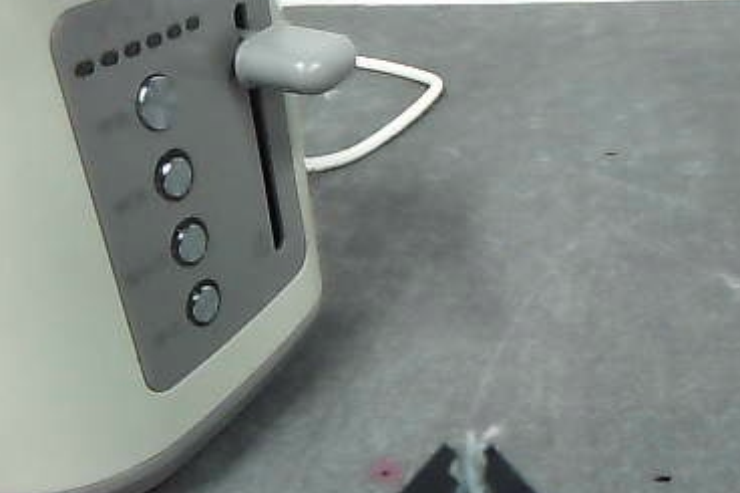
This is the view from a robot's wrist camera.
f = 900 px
Question: How deep is the toaster located at x=25, y=192 relative to the fingertips, in the gripper's pointing direction, in m?
Answer: 0.09 m

Question: The toaster located at x=25, y=192, left of the hand or right of it?
Answer: left

